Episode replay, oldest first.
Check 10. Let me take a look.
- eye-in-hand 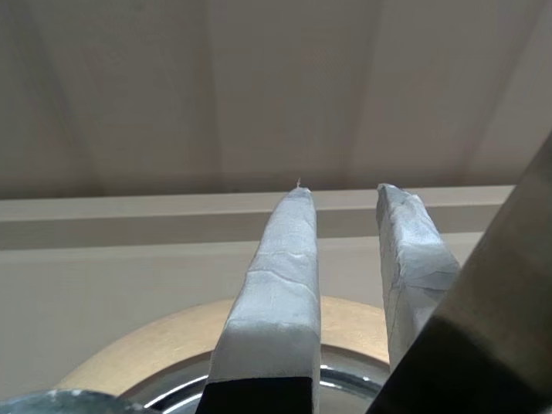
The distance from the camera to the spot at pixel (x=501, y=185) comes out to 31.5 cm.
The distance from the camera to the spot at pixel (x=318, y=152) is 29.3 cm.
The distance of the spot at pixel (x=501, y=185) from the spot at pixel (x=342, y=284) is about 12.2 cm.
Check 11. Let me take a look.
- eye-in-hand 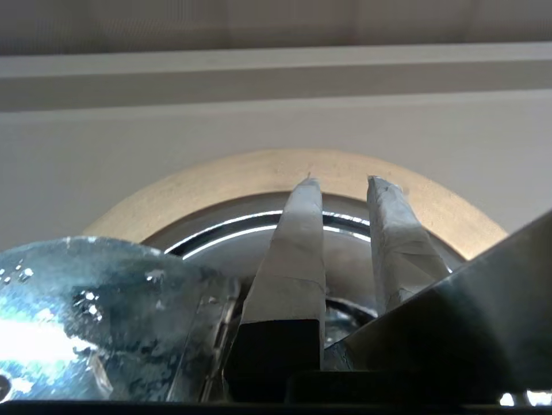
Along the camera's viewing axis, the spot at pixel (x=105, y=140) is 25.1 cm out.
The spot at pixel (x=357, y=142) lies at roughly 24.0 cm from the camera.
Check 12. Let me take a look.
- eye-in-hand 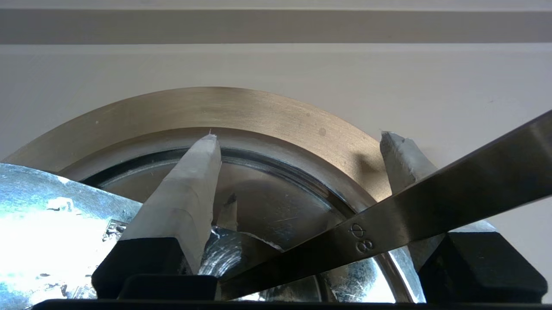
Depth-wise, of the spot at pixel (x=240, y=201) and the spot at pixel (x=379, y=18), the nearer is the spot at pixel (x=240, y=201).
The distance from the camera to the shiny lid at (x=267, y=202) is 15.9 cm.
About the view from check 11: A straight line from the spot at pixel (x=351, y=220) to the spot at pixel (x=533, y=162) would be 13.3 cm long.
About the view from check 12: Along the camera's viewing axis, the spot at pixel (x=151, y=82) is 19.2 cm out.
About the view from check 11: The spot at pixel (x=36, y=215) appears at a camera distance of 23.6 cm.
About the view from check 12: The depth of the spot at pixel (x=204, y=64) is 19.9 cm.
